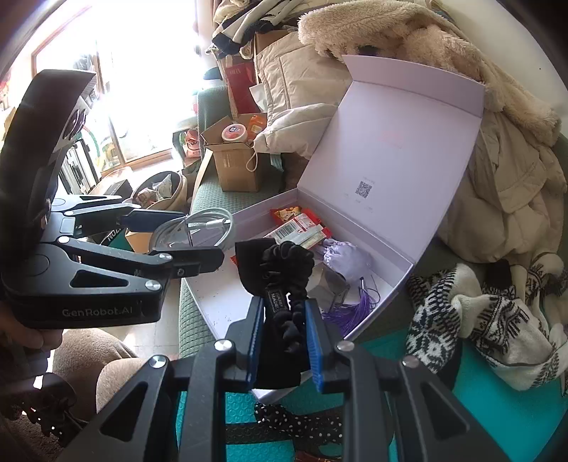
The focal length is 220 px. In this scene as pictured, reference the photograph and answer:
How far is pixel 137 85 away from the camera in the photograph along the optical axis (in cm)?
142.0

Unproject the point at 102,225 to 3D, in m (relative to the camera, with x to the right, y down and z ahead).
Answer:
(-0.132, -0.015, 0.120)

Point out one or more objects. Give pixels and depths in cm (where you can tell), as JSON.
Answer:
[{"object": "polka-dot band", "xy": [299, 423]}, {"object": "box", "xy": [390, 281], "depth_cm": 27.1}, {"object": "scrunchie", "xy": [288, 270], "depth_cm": 12.7}, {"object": "teal mat", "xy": [497, 409]}, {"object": "cable", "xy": [209, 226]}]

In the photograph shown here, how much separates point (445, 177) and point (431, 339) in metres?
0.19

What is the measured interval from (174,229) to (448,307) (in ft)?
0.90

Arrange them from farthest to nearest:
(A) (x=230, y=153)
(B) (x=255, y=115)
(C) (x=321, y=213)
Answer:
(B) (x=255, y=115)
(A) (x=230, y=153)
(C) (x=321, y=213)

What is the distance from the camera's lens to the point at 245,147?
379 mm

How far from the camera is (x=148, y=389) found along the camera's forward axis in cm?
4.9

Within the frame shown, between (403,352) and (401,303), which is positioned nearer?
(403,352)

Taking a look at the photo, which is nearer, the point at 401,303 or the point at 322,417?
the point at 322,417

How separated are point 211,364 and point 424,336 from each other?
0.22 meters

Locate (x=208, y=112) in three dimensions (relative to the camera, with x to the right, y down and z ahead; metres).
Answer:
(-0.367, -0.663, 0.896)

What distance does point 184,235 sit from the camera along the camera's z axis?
16.8 cm

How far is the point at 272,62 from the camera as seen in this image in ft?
1.24

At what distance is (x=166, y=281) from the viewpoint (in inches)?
4.01

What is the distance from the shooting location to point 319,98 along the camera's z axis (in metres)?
0.34

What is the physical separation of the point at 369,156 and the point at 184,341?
1.157 feet

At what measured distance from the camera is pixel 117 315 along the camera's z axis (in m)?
0.07
